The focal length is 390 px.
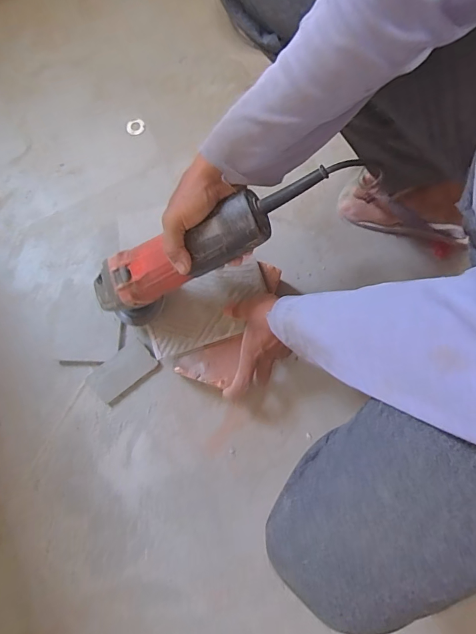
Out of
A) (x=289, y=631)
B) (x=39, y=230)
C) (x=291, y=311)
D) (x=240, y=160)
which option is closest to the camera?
(x=240, y=160)

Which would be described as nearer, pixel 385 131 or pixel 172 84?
pixel 385 131

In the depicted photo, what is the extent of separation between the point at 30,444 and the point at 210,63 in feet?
2.232

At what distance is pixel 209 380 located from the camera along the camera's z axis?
523 mm

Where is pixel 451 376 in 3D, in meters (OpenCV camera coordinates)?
(0.131, 0.037, 0.241)

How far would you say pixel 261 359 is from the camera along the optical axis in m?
0.490

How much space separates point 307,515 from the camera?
0.279m

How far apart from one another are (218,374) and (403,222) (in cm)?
35.8

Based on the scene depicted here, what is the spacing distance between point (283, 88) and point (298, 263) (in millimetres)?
303

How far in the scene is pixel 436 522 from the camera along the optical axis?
0.809 ft

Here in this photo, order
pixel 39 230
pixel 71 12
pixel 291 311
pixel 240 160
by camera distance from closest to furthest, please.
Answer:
pixel 240 160
pixel 291 311
pixel 39 230
pixel 71 12

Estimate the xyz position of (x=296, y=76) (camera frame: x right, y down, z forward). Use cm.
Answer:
(4.7, -19.5, 31.6)

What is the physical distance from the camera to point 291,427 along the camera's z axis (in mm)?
545

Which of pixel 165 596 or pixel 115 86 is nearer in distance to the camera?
pixel 165 596

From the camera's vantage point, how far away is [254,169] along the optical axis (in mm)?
381

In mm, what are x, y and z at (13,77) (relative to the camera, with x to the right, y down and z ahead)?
(-383, -408, 666)

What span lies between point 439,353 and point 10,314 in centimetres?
57.7

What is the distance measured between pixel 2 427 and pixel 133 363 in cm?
20.2

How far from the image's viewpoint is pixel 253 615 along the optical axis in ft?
1.677

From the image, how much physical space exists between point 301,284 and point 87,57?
543 millimetres

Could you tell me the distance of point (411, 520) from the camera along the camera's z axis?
247mm

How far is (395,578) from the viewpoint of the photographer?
0.247 meters

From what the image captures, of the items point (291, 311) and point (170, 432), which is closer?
point (291, 311)
